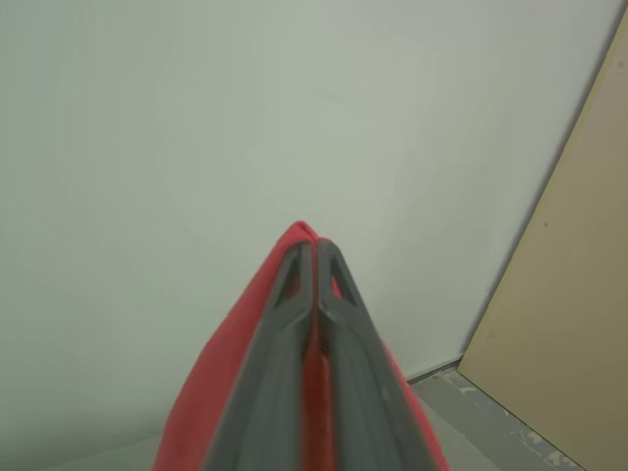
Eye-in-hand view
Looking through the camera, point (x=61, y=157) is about 42 cm away.
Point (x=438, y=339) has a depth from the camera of 129 cm.
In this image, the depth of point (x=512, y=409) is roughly 144 cm.
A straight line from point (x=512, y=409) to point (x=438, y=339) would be 51 cm long.
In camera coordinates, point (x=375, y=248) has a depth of 87 cm.
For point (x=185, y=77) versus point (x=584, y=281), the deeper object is point (x=584, y=281).
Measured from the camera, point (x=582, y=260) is 111 cm away.
